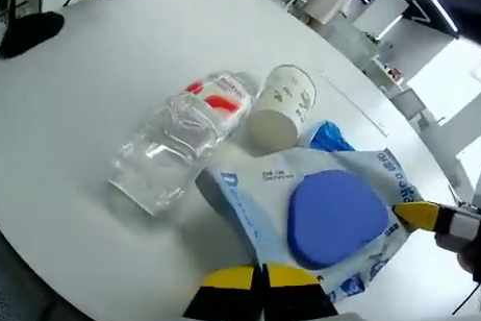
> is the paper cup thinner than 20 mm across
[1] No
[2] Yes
[1] No
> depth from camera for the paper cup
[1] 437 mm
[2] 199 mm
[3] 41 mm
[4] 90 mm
[2] 199 mm
